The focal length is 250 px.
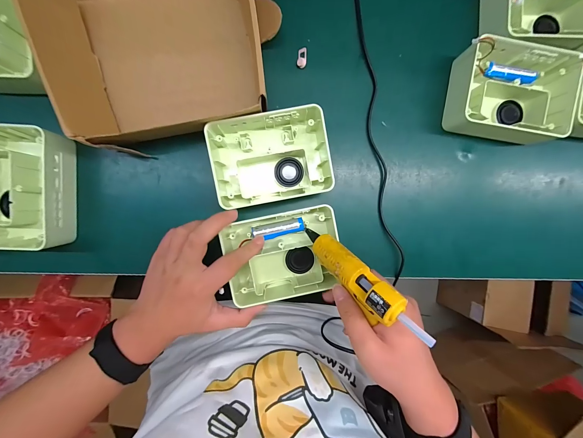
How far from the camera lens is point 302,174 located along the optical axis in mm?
342

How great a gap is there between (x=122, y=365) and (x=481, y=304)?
1060 mm

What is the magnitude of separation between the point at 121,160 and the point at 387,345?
39.0 centimetres

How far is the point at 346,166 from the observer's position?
35.5 cm

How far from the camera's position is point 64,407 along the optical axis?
262mm

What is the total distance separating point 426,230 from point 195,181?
334 mm

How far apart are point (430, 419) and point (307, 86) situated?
403mm

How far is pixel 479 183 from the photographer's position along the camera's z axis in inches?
14.47

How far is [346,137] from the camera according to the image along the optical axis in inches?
13.93

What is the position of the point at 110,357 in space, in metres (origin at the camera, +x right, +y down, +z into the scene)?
(-0.196, 0.149, 0.275)

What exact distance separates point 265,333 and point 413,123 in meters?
0.375

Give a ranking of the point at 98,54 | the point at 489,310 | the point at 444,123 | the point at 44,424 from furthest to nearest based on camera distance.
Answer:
1. the point at 489,310
2. the point at 444,123
3. the point at 98,54
4. the point at 44,424

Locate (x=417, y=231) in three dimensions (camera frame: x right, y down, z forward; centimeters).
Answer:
(18.3, 1.7, 36.8)

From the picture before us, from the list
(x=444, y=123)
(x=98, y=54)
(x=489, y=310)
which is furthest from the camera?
(x=489, y=310)

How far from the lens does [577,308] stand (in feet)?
3.470

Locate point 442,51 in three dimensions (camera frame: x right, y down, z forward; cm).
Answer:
(21.0, -23.3, 35.3)

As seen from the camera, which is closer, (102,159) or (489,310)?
(102,159)

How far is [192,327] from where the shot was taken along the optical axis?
29.8cm

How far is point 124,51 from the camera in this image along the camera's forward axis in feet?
1.046

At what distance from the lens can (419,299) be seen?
1.185 metres

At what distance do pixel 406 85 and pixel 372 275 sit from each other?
0.872 feet

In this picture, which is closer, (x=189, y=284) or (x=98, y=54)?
(x=189, y=284)

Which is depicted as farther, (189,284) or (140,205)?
(140,205)
